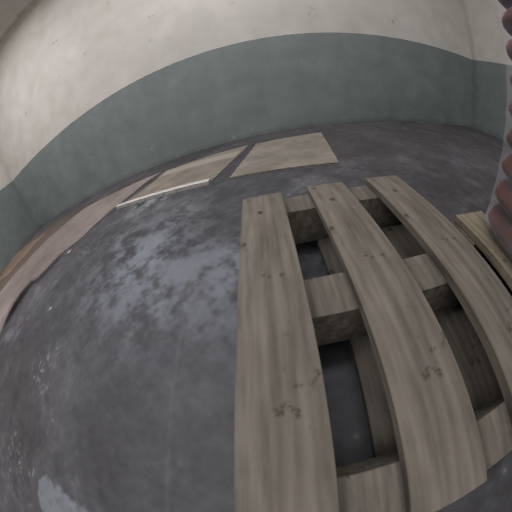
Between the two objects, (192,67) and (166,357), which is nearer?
(166,357)

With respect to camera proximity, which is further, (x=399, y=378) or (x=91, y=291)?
(x=91, y=291)

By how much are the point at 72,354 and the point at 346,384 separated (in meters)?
0.68

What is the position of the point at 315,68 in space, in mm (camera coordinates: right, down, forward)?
(511, -1611, 1378)

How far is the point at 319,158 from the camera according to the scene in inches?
39.69

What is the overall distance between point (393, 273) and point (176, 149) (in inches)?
83.65

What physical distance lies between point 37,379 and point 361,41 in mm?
2904

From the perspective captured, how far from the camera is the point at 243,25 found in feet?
3.65

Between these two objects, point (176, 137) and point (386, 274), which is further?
point (176, 137)

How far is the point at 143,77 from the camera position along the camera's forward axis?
1347 mm

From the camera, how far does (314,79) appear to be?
1.45 meters

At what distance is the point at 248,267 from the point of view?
0.35m

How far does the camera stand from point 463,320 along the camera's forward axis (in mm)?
271

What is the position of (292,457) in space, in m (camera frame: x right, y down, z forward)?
(0.034, 0.186, 0.143)

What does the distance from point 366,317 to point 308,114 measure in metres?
2.00

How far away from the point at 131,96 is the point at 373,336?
2372 millimetres

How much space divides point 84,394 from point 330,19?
104.64 inches

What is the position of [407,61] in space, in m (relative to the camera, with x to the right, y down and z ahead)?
(1.460, -1.875, 1.175)

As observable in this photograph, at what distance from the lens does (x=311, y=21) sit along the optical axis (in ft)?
3.50

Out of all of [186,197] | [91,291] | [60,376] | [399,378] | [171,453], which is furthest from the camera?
[186,197]

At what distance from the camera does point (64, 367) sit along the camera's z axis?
1.313 ft

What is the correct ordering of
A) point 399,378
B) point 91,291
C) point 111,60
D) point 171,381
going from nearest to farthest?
point 399,378 < point 171,381 < point 91,291 < point 111,60

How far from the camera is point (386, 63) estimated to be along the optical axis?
1243 millimetres
